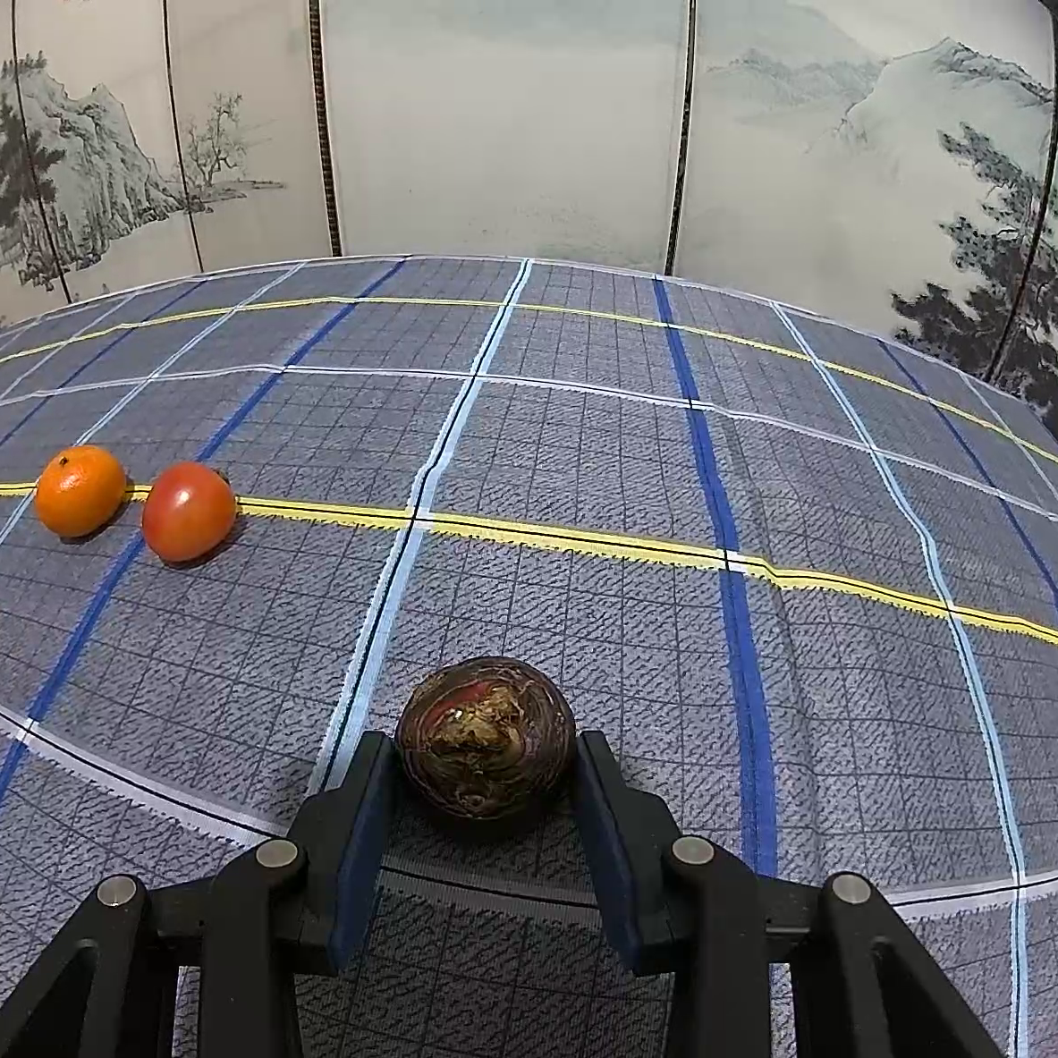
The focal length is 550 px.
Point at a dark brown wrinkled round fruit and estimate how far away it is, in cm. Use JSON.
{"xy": [486, 736], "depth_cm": 10.2}
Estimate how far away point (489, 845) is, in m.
0.113
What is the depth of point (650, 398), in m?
0.233
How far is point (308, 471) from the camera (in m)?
0.198
